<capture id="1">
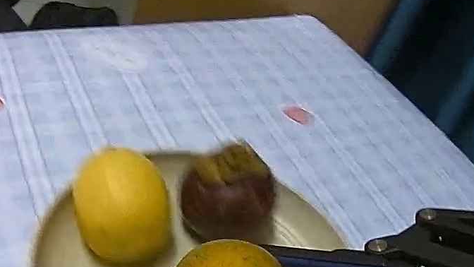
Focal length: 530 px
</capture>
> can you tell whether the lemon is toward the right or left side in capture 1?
left
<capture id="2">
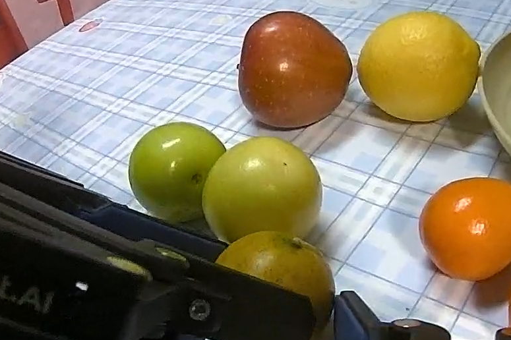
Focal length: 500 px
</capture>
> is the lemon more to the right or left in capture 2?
right
